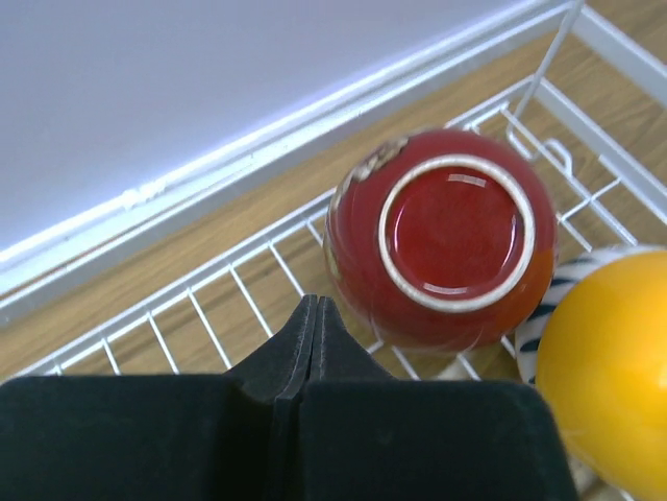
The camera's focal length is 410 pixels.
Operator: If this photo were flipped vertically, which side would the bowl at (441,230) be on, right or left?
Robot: right
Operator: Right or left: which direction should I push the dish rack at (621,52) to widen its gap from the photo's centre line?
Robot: right
